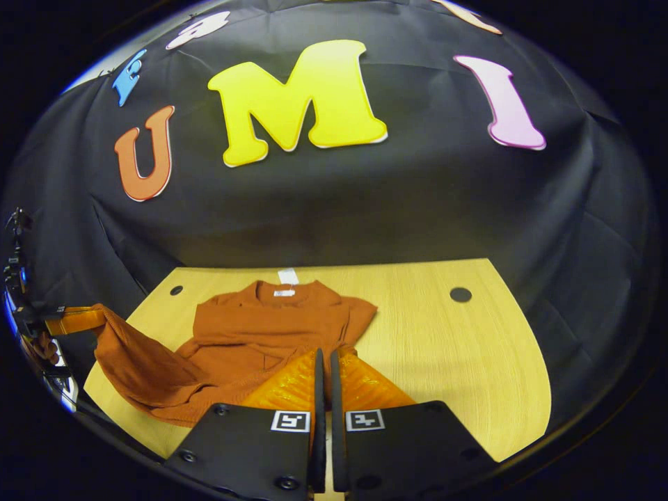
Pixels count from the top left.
[request] Can you estimate how far point (199, 307) is from point (481, 300), in cm? Tell me briefly.
[reply] Around 69.0cm.
[request] From where this photo was taken, how far away is point (304, 102), in cm? Answer in a sentence.
[reply] Point (304, 102) sits about 34.7cm away.
[request] How far is point (199, 307) from me, looking through this camera, in cm? Tell me briefly.
[reply] 47.2cm from the camera.
[request] Which one is closer up, point (481, 300) or point (349, 282)? Tell me briefly.
[reply] Going with point (481, 300).
[request] Depth reading at point (205, 350), in cm? Tell me briefly.
[reply] Close to 36.7cm.
[request] Report the depth value at point (360, 172). Answer in cm. Tell me briefly.
[reply] About 42.1cm from the camera.
